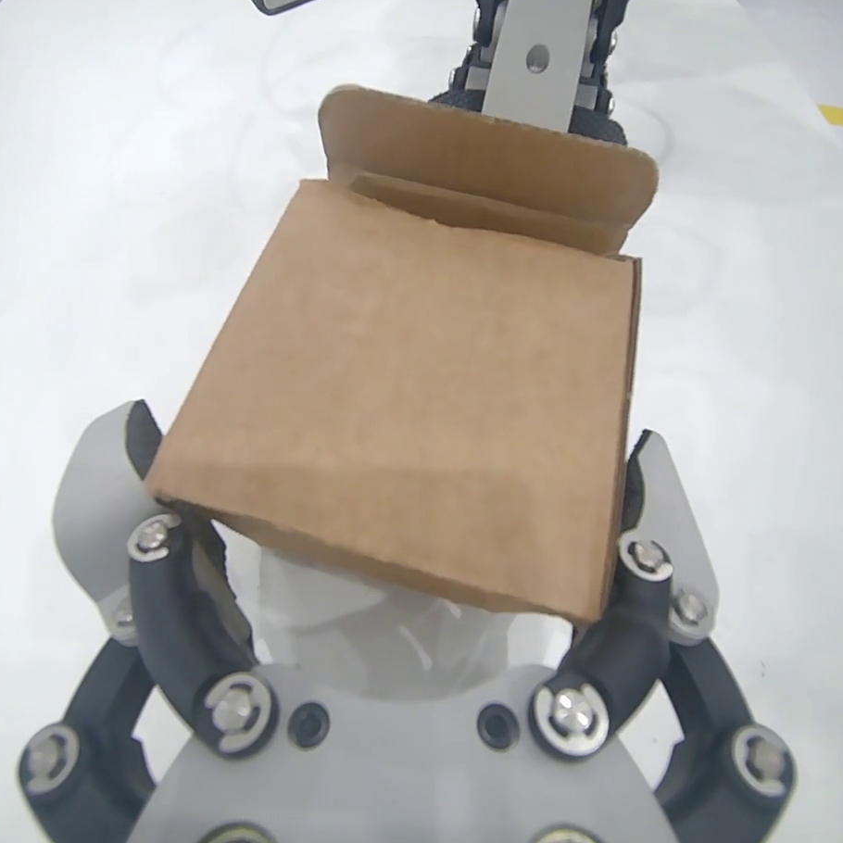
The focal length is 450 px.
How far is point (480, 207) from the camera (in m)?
0.096
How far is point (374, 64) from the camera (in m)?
0.263
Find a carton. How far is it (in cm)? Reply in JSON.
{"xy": [416, 398], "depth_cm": 8.2}
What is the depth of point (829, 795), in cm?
12.0
